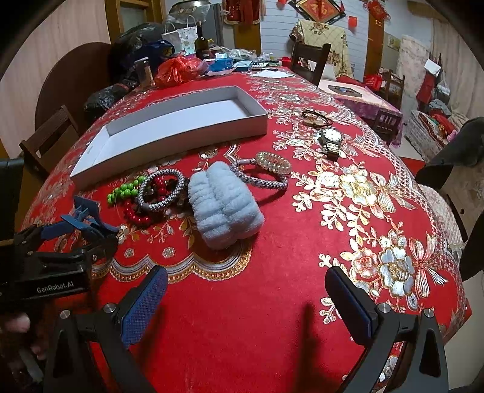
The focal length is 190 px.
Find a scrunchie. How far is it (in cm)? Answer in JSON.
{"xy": [224, 205], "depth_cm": 13.7}
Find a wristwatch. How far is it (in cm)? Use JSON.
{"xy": [331, 140], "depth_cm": 23.2}
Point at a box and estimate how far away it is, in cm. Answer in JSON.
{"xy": [169, 142], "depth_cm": 22.9}
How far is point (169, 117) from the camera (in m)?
0.346
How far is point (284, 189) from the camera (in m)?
0.188
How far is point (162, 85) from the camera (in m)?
0.608
